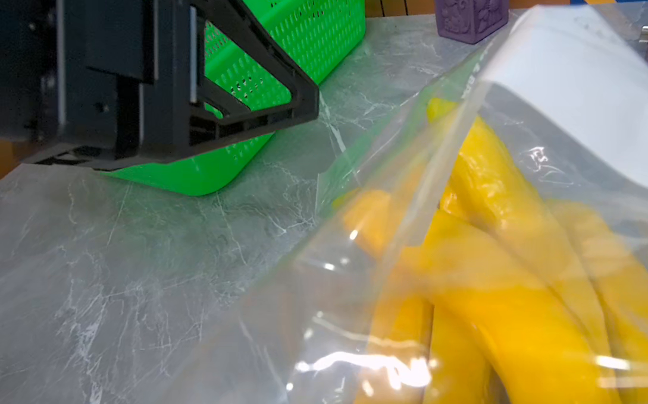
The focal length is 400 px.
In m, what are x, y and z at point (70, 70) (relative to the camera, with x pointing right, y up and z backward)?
(-0.071, 0.034, -0.129)

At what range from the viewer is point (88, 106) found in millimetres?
132

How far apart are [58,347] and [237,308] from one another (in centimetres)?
14.0

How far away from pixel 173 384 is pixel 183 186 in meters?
0.173

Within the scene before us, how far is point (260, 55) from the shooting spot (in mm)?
182

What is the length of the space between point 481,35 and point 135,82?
393 millimetres

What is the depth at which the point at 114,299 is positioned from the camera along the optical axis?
32.1 centimetres

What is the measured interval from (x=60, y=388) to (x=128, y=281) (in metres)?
0.081

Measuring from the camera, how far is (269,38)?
7.14 inches

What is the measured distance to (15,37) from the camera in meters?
0.140

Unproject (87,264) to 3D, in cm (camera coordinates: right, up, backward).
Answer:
(-19.6, -5.1, -36.5)

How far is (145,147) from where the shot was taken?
142 millimetres

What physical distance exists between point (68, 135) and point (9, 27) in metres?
0.036

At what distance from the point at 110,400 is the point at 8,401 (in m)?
0.083

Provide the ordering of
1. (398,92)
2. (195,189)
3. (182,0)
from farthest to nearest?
(398,92) → (195,189) → (182,0)

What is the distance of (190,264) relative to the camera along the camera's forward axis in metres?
0.321

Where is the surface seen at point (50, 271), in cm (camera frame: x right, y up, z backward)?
(-23.1, -5.8, -37.5)

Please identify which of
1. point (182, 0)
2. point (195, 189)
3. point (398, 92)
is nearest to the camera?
point (182, 0)

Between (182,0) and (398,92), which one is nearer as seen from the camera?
(182,0)

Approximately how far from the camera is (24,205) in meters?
0.481

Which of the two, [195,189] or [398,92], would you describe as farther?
[398,92]

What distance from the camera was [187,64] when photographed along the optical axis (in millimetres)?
145
